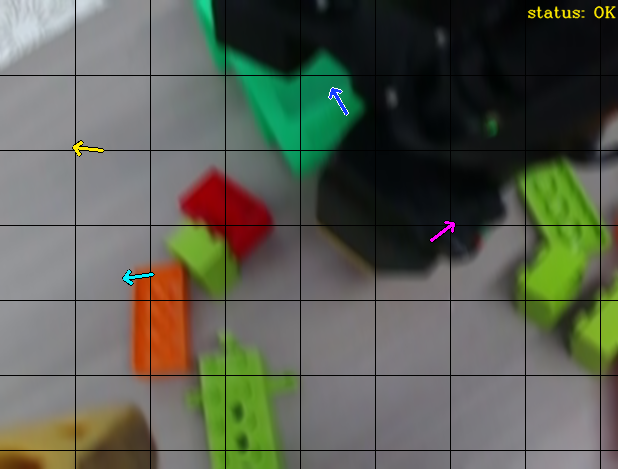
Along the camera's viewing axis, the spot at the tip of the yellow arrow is 45.8 centimetres out.
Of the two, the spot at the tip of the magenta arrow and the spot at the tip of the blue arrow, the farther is the spot at the tip of the blue arrow.
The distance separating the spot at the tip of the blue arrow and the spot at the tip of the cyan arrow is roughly 18.8 centimetres.
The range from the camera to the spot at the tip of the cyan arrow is 38.2 centimetres.
